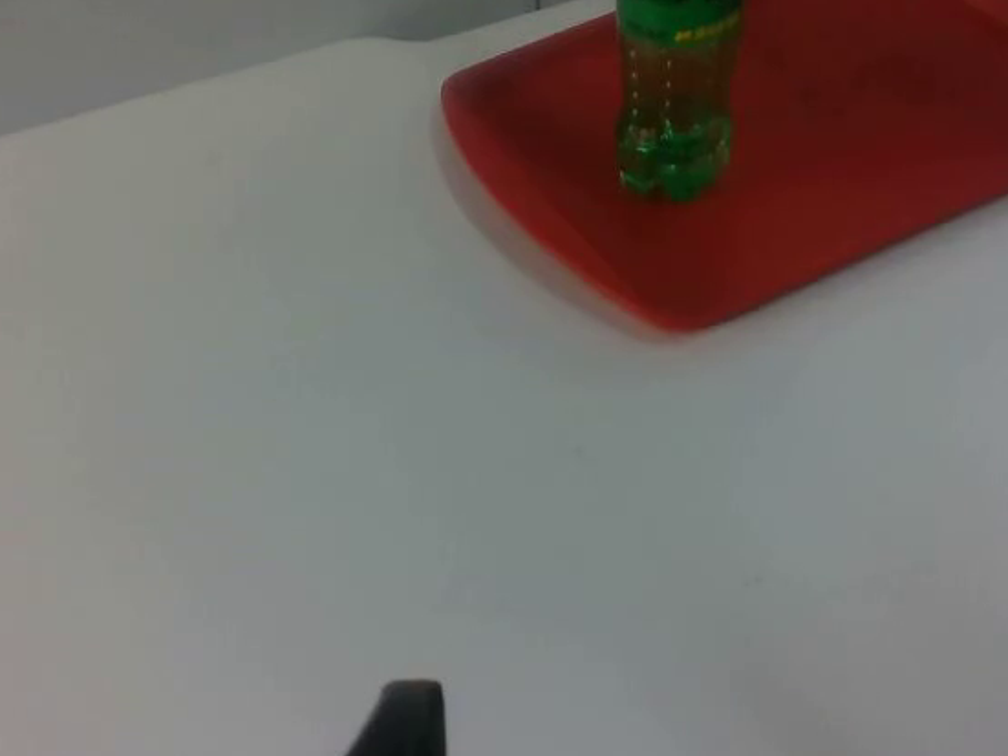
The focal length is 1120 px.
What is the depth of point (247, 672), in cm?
45.0
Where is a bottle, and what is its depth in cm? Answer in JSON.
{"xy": [679, 33], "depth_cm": 52.6}
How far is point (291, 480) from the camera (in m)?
0.512
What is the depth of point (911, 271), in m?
0.565
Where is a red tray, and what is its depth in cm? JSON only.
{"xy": [891, 108], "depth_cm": 64.5}
